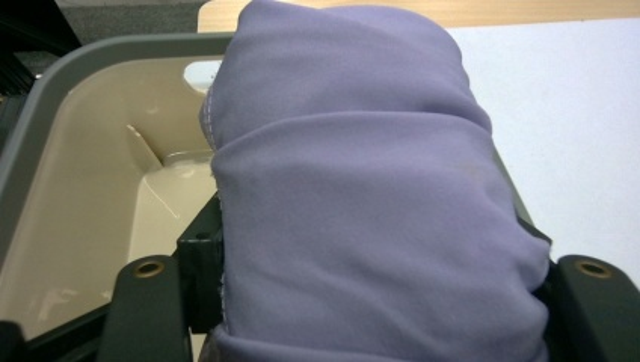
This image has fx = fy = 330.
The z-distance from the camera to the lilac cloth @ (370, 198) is 2.6 inches.
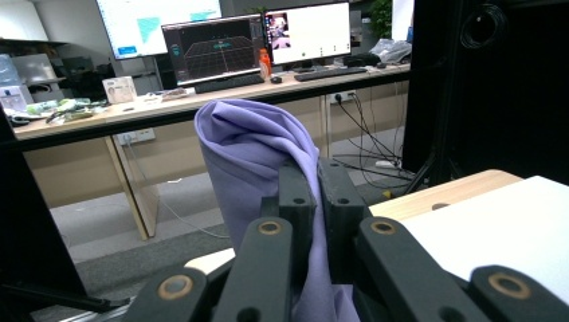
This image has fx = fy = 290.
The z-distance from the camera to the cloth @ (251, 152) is 4.9 inches.
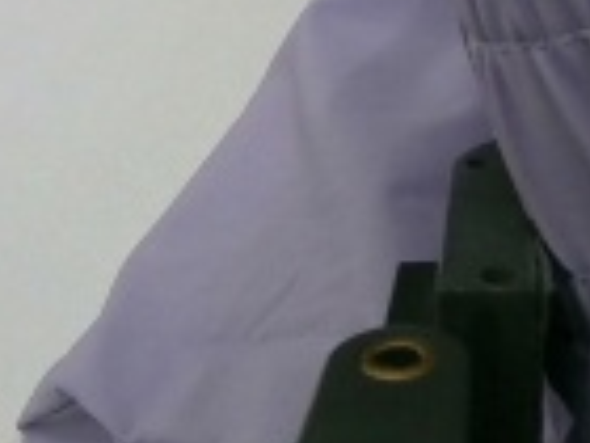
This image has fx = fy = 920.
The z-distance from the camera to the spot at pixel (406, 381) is 2.7 inches.
